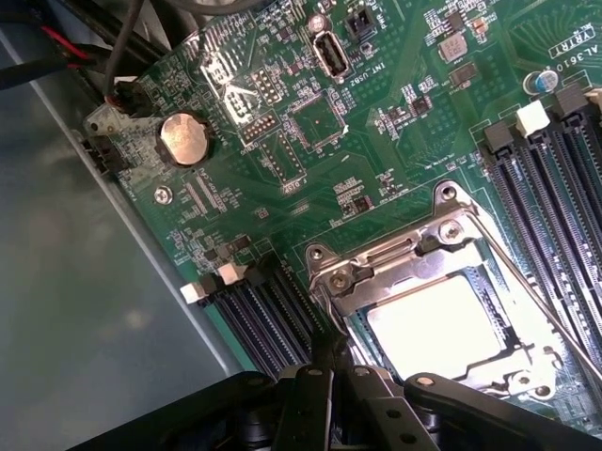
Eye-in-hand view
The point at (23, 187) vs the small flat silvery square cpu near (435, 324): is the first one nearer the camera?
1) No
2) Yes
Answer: 2
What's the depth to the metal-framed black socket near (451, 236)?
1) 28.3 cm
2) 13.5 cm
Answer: 2
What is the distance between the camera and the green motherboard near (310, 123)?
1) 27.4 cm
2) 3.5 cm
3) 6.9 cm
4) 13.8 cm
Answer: 4
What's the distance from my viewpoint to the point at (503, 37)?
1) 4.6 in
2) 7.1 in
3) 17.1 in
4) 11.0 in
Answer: 1
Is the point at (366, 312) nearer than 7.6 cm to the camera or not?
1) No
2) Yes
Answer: 1
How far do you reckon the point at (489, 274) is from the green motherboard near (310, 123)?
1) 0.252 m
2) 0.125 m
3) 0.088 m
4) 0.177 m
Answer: 3
